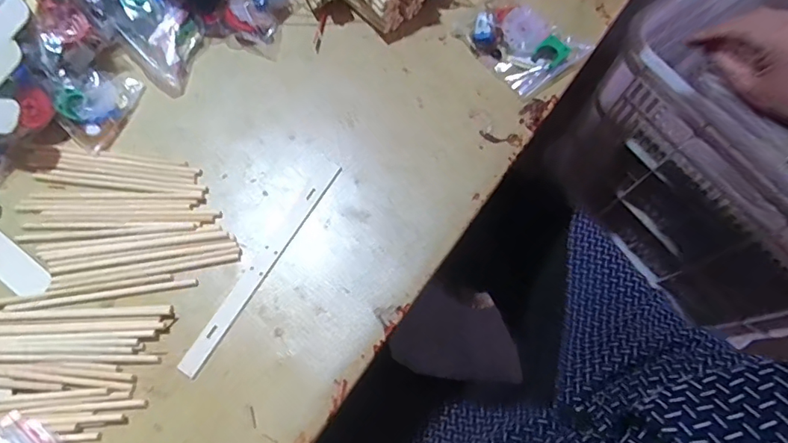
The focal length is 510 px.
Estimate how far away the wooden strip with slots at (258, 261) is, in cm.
40.0
